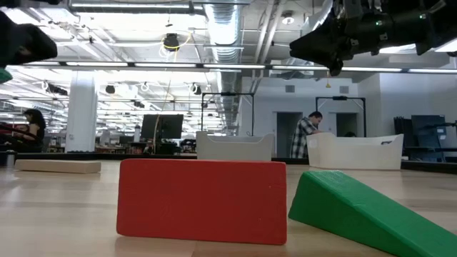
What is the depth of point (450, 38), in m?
0.37
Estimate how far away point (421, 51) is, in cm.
37.4
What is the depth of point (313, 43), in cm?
38.6
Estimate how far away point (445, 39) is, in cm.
37.6
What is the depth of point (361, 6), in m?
0.31
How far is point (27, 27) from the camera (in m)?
0.27
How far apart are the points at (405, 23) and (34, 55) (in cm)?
52.0
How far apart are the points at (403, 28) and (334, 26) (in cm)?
10.4
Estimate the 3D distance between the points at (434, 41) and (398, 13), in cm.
6.6
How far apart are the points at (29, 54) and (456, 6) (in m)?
0.59
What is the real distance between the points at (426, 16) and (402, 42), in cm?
4.2
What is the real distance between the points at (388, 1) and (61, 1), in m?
0.47
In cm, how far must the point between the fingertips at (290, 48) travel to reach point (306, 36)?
3.8
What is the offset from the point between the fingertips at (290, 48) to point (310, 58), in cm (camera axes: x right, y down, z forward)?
3.8, 1.6, 0.3
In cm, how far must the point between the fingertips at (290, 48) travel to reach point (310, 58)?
4.3
